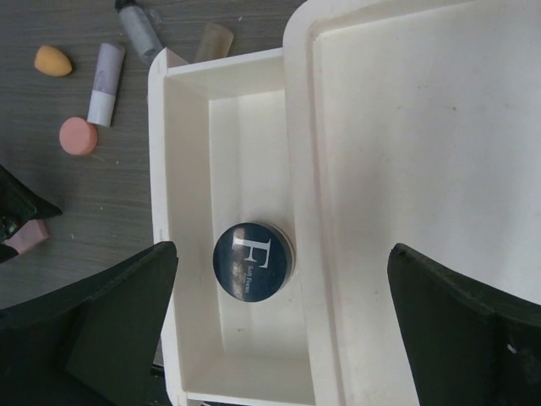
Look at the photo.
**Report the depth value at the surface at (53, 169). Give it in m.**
0.580 meters.

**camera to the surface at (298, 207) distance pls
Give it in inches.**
8.5 inches.

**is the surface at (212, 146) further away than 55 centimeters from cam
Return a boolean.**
False

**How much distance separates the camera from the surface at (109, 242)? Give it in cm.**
55.3 centimeters.

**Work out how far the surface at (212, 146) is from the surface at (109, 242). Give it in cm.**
31.0 centimeters.

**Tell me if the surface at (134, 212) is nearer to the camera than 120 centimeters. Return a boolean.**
True

